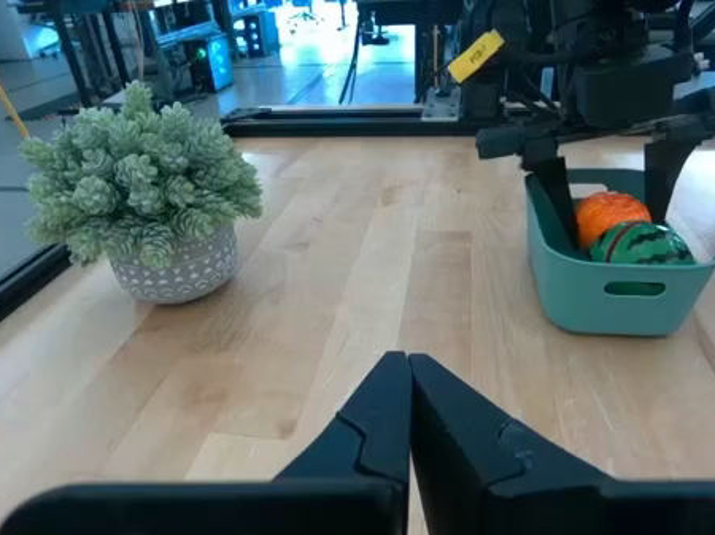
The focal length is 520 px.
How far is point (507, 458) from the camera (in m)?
0.064
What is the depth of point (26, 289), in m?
0.419
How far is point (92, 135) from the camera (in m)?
0.321
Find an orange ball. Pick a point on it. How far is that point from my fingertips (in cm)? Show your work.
Where the fingertips would meet: pixel (412, 380), depth ≈ 11.0 cm
Orange ball: pixel (606, 208), depth ≈ 36.8 cm
Forward = object depth − fingertip depth = 36.8 − 11.0 = 25.8 cm
Right of the fingertips ≈ 16.3 cm
Down from the fingertips ≈ -7.8 cm
Total distance = √(forward² + right² + down²) = √(25.8² + 16.3² + (-7.8)²) = 31.5 cm
